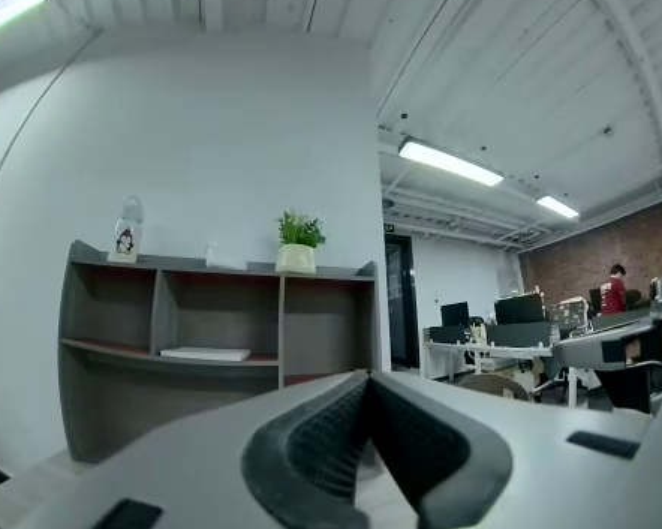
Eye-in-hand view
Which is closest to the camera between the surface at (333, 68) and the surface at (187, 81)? The surface at (187, 81)
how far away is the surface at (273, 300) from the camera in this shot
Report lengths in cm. 64.6 cm
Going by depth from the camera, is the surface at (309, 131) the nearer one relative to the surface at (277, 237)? No
